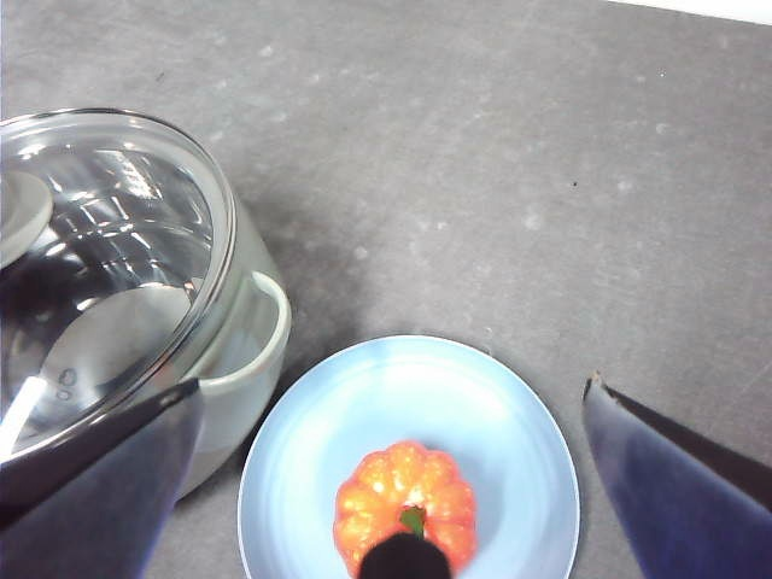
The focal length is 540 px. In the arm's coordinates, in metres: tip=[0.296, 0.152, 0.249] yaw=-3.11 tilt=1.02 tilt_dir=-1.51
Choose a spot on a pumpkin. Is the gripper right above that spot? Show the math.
Pumpkin: at (403, 507)
Spot straight below the gripper: (406, 545)
Gap right in the image ≈ -0.001 m
Gap up in the image ≈ 0.019 m
Image right, in the arm's axes = (cos(yaw), sin(yaw)) = (cos(-3.11), sin(-3.11)) = (-1.000, -0.032)
Image up, in the arm's axes = (-sin(yaw), cos(yaw)) = (0.032, -1.000)
Move = gap right · image right + gap up · image up = -0.001 · (-1.000, -0.032) + 0.019 · (0.032, -1.000) = (0.002, -0.019) m
Goal = tip + move = (0.296, 0.152) + (0.002, -0.019) = (0.298, 0.133) m
Distance to move = √(0.002² + (-0.019)²) = 0.019 m
Lined up (within 0.02 m)? 0.019 < 0.02, so yes
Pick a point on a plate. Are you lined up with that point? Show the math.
Plate: at (484, 411)
Spot straight below the gripper: (406, 545)
Gap right in the image ≈ 0.051 m
Gap up in the image ≈ 0.091 m
Image right, in the arm's axes = (cos(yaw), sin(yaw)) = (cos(-3.11), sin(-3.11)) = (-1.000, -0.032)
Image up, in the arm's axes = (-sin(yaw), cos(yaw)) = (0.032, -1.000)
Move = gap right · image right + gap up · image up = 0.051 · (-1.000, -0.032) + 0.091 · (0.032, -1.000) = (-0.048, -0.093) m
Goal = tip + move = (0.296, 0.152) + (-0.048, -0.093) = (0.248, 0.059) m
Distance to move = √((-0.048)² + (-0.093)²) = 0.105 m
Lined up (within 0.02 m)? 0.105 ≥ 0.02, so no
